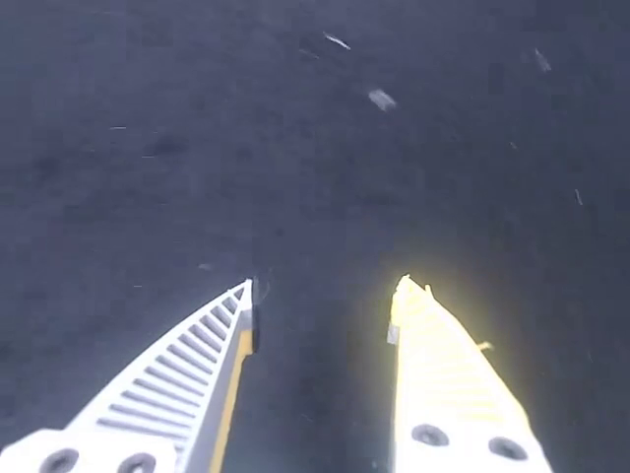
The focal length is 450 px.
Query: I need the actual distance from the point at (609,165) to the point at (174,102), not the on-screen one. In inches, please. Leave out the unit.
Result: 8.8
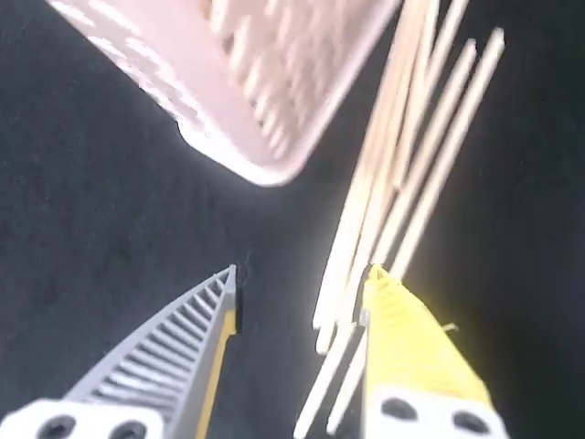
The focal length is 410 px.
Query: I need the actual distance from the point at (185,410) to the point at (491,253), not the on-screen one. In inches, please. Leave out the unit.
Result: 6.4
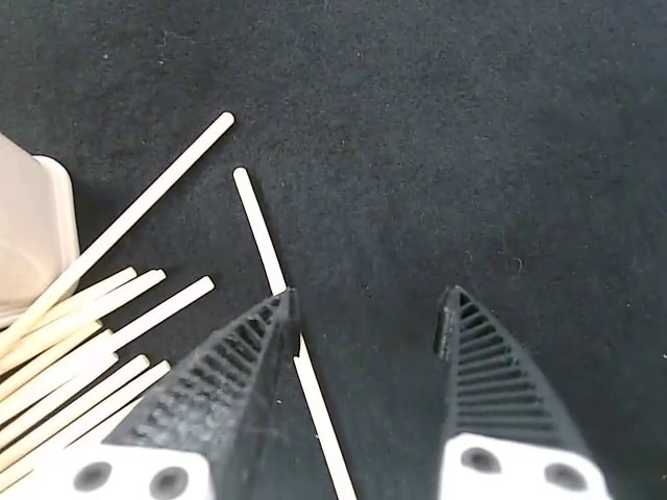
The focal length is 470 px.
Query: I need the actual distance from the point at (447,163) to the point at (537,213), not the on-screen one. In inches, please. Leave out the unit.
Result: 1.6
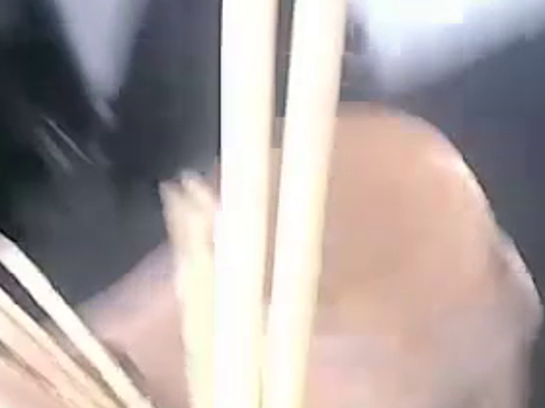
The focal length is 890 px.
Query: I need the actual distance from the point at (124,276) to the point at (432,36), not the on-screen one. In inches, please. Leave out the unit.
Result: 11.7
